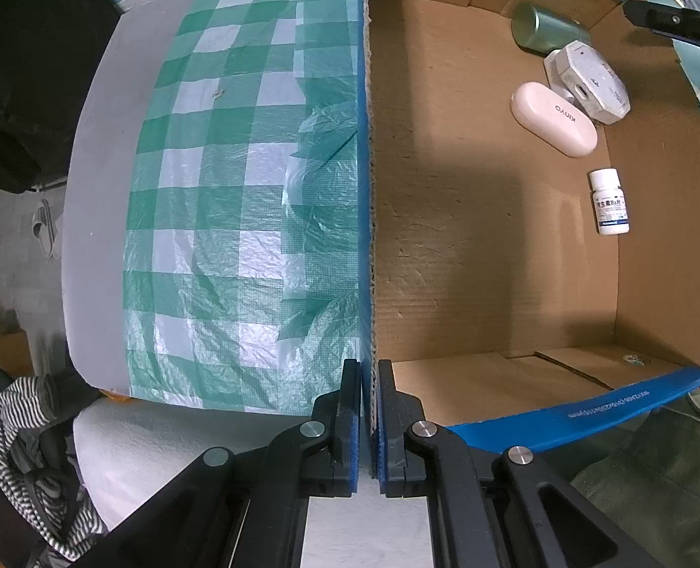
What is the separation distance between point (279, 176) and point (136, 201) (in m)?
0.114

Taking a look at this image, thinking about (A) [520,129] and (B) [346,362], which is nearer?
(B) [346,362]

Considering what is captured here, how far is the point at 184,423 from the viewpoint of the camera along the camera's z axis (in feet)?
1.515

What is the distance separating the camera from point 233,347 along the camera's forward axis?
0.191 meters

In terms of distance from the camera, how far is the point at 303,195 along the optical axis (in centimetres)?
18.6

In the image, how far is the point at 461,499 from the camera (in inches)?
2.02

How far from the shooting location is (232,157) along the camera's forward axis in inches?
7.26

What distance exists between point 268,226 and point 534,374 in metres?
0.187

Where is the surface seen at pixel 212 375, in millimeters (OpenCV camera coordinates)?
(-94, 62, 192)

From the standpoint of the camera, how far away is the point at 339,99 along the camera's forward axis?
181 millimetres

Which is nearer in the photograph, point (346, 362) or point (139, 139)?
point (346, 362)

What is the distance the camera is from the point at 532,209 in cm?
18.6

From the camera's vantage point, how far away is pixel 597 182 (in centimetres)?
17.0

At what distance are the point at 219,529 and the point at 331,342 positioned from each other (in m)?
0.145

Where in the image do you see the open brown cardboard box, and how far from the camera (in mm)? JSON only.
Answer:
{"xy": [467, 228], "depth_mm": 187}

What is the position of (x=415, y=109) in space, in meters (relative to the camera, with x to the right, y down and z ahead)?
(0.043, -0.117, 0.182)

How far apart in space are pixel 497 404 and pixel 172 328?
206mm
